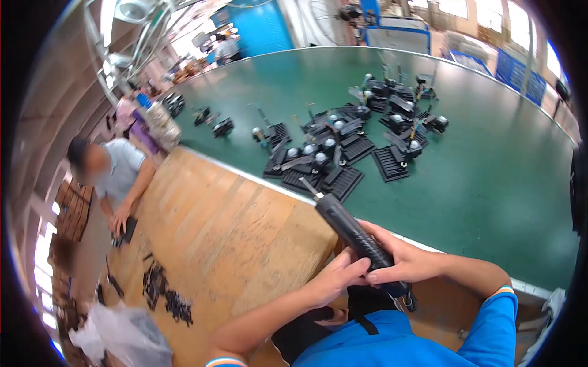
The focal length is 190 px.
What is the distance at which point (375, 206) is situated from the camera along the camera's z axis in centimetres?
40.3

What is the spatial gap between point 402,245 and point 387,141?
37.7 centimetres

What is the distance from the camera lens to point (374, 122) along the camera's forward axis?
560mm

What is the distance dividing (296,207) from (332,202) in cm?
18.8

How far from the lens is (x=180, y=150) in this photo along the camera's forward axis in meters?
0.839

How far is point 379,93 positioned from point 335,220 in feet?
2.009

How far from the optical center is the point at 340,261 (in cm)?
24.6

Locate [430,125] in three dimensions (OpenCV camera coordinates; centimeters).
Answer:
(43.8, -20.7, 49.0)

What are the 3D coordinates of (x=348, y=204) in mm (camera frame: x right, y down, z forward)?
(115, 40, 422)

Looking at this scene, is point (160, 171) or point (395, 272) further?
point (160, 171)

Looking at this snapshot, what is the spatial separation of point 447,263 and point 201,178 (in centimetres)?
72.2

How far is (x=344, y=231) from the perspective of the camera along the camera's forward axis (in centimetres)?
24.4

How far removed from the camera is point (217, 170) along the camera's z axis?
615mm

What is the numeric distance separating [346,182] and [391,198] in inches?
4.63

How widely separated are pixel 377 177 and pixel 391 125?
0.191 m

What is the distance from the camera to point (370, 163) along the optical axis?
0.480 meters

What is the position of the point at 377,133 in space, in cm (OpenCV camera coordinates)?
(24.5, -16.7, 53.1)

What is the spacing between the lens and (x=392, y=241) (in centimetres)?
22.3

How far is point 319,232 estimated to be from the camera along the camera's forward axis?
38.2 centimetres
